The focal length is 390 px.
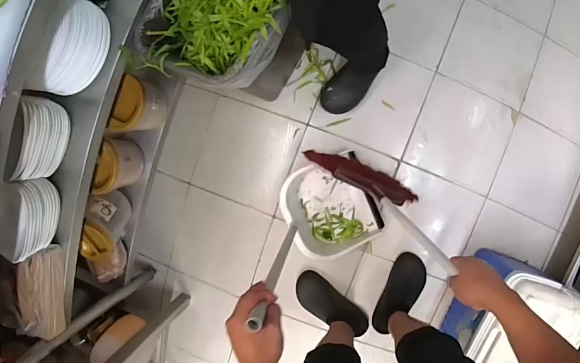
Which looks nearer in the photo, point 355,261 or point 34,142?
point 34,142

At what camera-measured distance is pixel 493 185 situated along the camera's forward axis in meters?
1.141

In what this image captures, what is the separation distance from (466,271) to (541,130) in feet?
2.806

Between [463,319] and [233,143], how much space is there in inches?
35.86

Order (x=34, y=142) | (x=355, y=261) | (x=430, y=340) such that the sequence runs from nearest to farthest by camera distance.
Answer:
1. (x=34, y=142)
2. (x=430, y=340)
3. (x=355, y=261)

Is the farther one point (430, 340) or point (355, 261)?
point (355, 261)

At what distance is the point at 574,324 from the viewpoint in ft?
2.457

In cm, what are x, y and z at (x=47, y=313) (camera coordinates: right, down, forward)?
(-56.6, 26.9, 72.5)

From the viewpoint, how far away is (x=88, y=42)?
2.120 ft

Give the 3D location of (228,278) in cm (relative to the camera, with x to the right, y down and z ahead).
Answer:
(-21.8, 32.9, 132.3)

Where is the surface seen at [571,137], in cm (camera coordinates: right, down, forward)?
(94.8, -18.4, 108.0)

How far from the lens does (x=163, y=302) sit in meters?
1.348

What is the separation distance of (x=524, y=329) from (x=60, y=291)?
0.923 m

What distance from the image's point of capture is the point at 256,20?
691 mm

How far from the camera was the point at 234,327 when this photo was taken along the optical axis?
1.644ft

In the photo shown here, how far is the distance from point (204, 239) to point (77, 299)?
0.496 meters

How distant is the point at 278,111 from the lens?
48.60 inches

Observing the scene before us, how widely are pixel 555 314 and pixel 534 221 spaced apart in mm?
432

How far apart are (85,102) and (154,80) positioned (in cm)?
27.4

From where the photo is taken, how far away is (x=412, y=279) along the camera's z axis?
1.188 metres

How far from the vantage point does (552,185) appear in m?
1.102

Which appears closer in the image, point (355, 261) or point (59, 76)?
point (59, 76)

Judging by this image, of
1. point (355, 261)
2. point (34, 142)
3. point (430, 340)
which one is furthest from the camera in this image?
point (355, 261)
